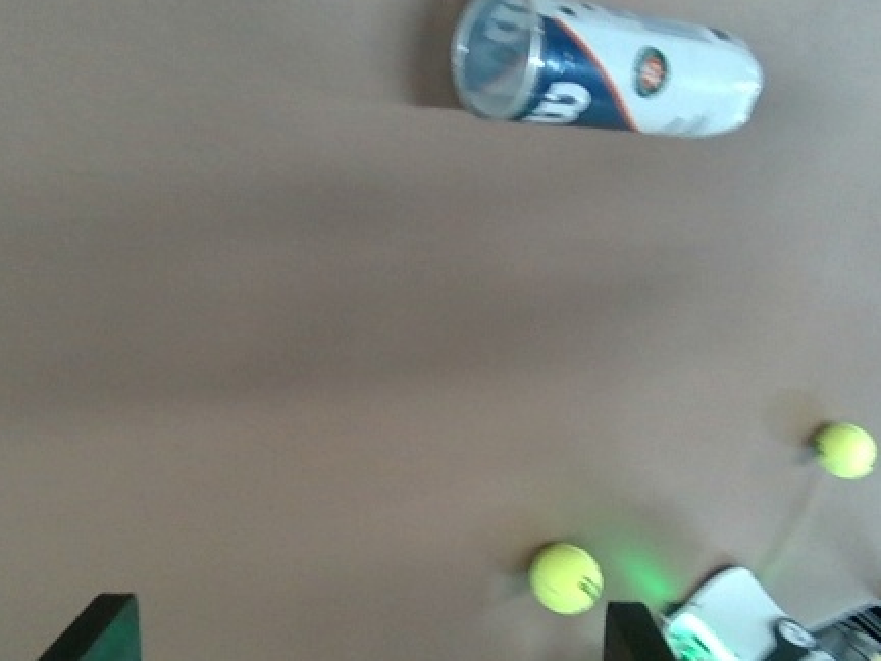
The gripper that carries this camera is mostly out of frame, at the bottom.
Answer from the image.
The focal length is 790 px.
The separation between the fingertips and the can at [606, 58] measures 38.6 centimetres.
